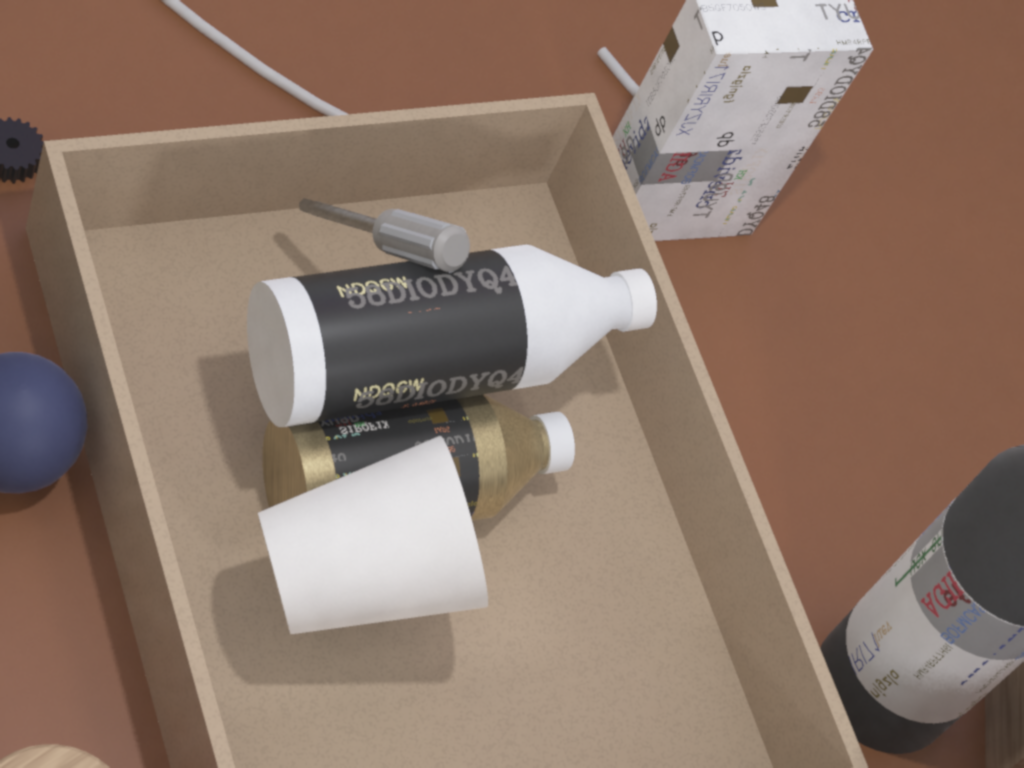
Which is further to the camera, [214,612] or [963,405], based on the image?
[963,405]

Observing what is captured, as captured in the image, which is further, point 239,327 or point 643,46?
point 643,46

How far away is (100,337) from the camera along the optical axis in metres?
1.100

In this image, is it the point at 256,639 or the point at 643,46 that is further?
the point at 643,46

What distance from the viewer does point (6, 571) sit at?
3.634 feet

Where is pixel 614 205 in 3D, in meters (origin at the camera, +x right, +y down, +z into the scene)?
(0.054, -0.094, 1.248)

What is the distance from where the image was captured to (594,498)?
48.07 inches

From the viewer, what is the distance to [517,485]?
1162 millimetres

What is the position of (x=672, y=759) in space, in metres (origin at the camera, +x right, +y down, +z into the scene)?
(0.079, 0.184, 1.155)

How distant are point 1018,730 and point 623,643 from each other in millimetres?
202

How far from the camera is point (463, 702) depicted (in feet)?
3.734

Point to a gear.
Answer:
[19,150]

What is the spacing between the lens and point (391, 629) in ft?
3.764

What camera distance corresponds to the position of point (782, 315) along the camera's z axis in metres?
1.325

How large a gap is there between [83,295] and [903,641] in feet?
1.388

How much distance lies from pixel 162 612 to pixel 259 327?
0.484 ft

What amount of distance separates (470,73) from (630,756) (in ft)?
1.377

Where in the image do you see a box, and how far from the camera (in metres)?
(735,109), 1.227 metres

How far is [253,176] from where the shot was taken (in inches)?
48.07
